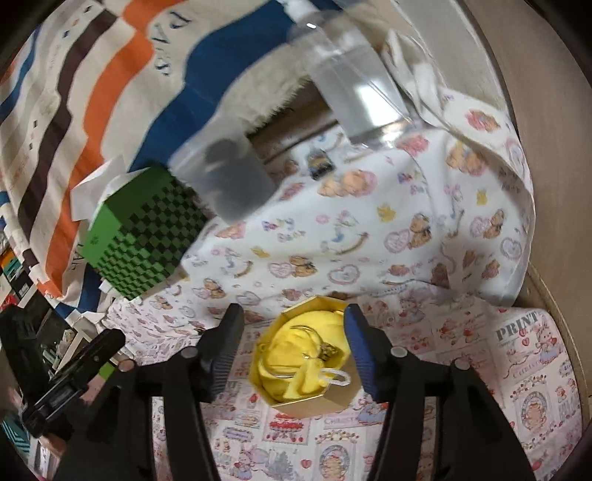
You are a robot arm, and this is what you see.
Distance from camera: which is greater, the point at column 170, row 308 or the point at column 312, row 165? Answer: the point at column 170, row 308
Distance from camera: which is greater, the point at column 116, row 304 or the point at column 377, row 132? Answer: the point at column 116, row 304
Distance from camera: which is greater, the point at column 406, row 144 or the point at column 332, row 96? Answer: the point at column 332, row 96
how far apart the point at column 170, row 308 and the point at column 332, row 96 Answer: 15.6 in
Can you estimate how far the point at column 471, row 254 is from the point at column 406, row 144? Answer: 5.7 in
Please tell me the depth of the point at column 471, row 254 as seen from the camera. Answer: 7.7 in
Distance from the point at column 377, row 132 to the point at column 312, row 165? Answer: 3.0 in
